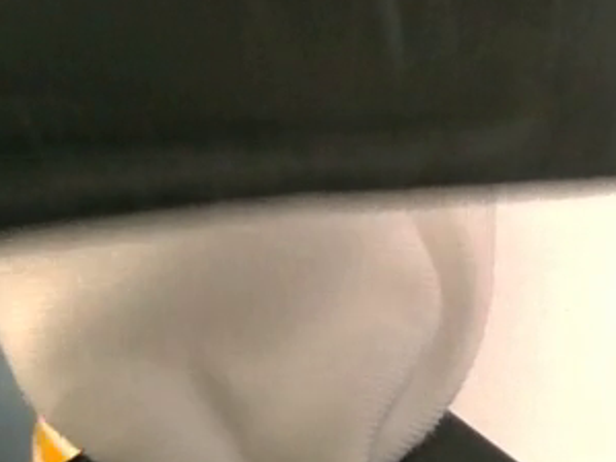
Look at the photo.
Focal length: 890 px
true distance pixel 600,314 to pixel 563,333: 1.0 cm.
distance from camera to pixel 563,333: 18.2 cm.
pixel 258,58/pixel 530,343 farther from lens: Pixel 530,343.
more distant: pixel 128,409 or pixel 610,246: Pixel 610,246.
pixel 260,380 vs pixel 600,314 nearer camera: Pixel 260,380.
